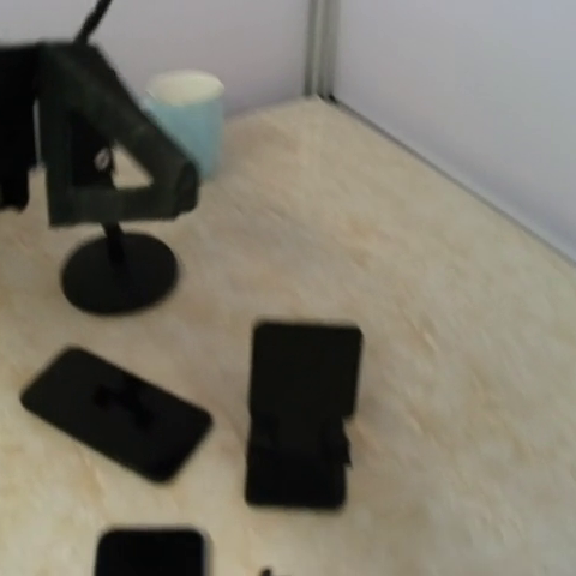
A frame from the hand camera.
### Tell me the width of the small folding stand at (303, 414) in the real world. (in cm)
~6.4 cm

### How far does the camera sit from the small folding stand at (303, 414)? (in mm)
~388 mm

